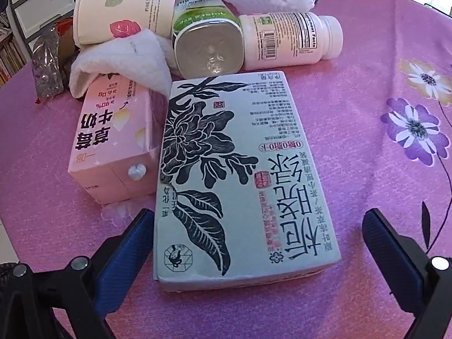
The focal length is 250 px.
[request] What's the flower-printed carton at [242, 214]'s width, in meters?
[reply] Somewhere near 0.070 meters.
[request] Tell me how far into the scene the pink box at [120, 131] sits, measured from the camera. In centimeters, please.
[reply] Looks like 11.3 centimeters.
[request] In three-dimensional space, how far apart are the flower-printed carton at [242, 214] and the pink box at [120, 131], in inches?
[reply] I get 3.0 inches.
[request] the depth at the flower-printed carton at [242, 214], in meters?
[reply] Its depth is about 0.094 meters.
